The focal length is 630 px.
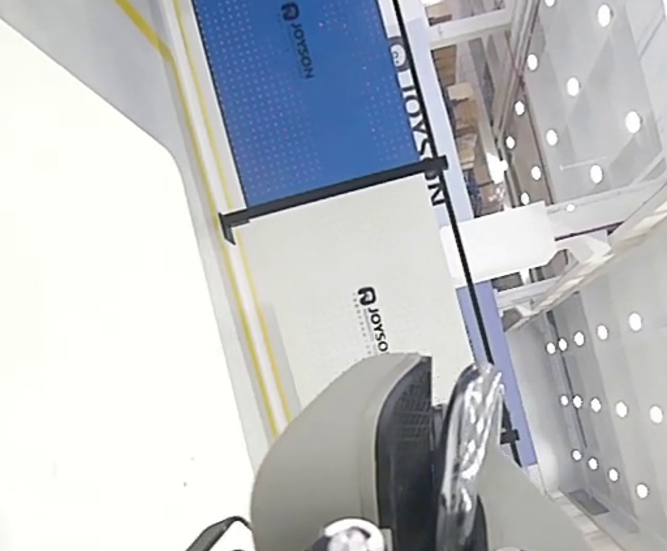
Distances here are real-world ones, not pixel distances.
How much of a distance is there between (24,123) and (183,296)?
0.228m

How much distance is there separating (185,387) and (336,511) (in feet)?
1.710

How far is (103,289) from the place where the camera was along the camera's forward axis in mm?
500

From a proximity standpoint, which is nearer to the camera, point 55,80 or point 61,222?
point 61,222

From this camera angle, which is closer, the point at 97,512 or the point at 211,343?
the point at 97,512

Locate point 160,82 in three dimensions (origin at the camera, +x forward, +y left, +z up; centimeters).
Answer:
(309.2, 72.9, 81.2)

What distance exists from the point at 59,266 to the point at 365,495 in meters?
0.396

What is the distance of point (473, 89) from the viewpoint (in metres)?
7.354

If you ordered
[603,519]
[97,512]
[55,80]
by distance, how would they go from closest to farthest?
1. [97,512]
2. [55,80]
3. [603,519]

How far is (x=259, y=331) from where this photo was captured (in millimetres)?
3343

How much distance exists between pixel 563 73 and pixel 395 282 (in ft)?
16.506

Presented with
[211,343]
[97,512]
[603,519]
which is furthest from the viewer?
[603,519]

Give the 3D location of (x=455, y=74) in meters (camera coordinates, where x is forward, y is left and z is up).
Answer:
(7.331, -1.356, 2.188)

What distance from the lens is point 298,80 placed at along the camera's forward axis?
338.2cm

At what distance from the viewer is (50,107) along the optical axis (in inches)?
19.92

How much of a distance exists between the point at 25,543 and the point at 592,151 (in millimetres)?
7410

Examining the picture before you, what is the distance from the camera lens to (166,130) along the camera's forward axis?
118.56 inches

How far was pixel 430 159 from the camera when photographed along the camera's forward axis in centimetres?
322.2

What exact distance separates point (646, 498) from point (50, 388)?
7.655 meters

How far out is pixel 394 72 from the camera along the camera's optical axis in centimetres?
331.2

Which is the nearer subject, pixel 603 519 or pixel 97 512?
pixel 97 512

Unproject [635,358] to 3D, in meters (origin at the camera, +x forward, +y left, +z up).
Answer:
(6.819, -3.492, -0.893)

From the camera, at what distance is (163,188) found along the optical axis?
68.5cm
